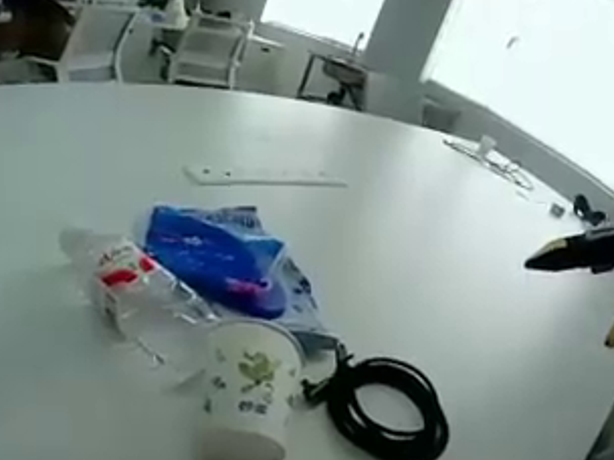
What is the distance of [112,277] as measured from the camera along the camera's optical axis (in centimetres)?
28.8

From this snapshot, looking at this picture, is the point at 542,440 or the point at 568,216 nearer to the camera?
the point at 542,440

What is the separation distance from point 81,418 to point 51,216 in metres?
0.26

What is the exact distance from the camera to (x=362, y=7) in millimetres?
3362

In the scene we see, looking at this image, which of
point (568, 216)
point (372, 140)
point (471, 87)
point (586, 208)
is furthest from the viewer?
point (471, 87)

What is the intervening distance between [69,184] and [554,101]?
267.3 cm

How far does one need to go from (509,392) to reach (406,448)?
18.2cm

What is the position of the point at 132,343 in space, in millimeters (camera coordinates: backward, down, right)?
(-300, 84, -136)

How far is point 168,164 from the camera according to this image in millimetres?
609

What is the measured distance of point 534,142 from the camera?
2.37 metres

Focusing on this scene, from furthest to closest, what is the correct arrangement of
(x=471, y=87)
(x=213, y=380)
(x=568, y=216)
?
1. (x=471, y=87)
2. (x=568, y=216)
3. (x=213, y=380)

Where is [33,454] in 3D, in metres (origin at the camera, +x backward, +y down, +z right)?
(-0.193, 0.129, -0.170)

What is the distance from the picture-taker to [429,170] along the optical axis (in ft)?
3.60

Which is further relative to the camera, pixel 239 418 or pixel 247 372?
pixel 247 372

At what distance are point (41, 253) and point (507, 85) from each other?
112.03 inches

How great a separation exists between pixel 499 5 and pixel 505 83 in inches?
23.66

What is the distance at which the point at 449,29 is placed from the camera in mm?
2757

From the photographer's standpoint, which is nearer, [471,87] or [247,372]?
[247,372]

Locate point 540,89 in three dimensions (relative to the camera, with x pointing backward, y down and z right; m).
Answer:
(-2.326, -0.956, 1.459)

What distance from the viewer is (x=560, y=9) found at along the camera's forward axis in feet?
6.94

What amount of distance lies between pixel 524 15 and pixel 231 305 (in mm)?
2916

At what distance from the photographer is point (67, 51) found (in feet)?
6.08

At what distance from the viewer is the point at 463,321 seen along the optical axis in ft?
1.60
